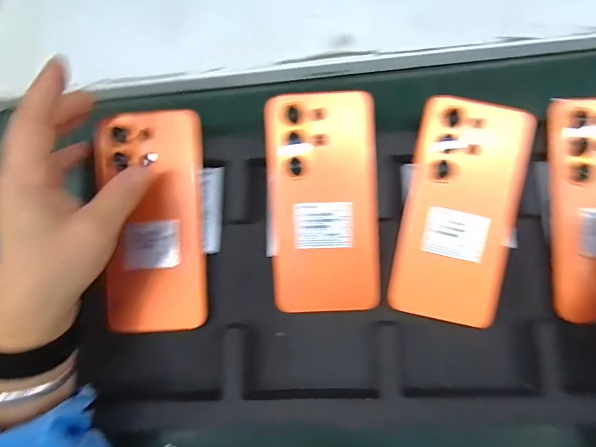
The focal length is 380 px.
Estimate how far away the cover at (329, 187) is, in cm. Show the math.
Edge pixels: (321, 92), (329, 311)
Actual span ≈ 17.0 cm
Span in pixels = √((329 - 321)² + (311 - 92)²) = 219 px
Distance from the camera = focal length × actual span / span in pixels = 380 × 17.0 / 219 = 29.5 cm
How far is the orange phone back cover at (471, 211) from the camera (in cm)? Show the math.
Edge pixels: (482, 101), (439, 321)
Actual span ≈ 17.1 cm
Span in pixels = √((482 - 439)² + (321 - 101)²) = 224 px
Distance from the camera = focal length × actual span / span in pixels = 380 × 17.1 / 224 = 29.0 cm
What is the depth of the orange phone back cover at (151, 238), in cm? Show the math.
Edge pixels: (147, 112), (154, 332)
Actual span ≈ 17.2 cm
Span in pixels = √((154 - 147)² + (332 - 112)²) = 220 px
Distance from the camera = focal length × actual span / span in pixels = 380 × 17.2 / 220 = 29.7 cm
